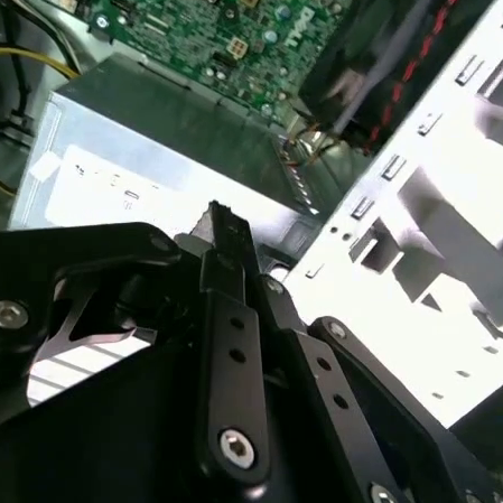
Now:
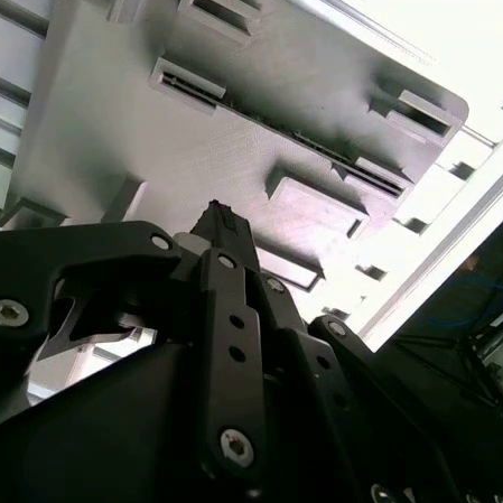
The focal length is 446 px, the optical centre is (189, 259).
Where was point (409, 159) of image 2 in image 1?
out of view
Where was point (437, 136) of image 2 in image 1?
out of view
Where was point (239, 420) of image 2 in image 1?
on the gripper
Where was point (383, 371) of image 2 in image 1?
on the gripper
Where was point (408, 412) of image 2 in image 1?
on the gripper
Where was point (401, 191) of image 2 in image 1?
out of view
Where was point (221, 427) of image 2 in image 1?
on the gripper
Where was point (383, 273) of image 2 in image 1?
out of view
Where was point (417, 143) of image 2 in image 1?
out of view
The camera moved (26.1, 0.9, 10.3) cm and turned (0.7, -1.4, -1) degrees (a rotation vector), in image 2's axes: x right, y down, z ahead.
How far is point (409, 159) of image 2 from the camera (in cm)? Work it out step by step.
In image 1: out of view, so can't triangulate
Depth ≈ 24.6 cm
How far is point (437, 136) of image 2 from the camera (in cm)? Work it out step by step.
In image 1: out of view, so can't triangulate
Depth ≈ 21.4 cm
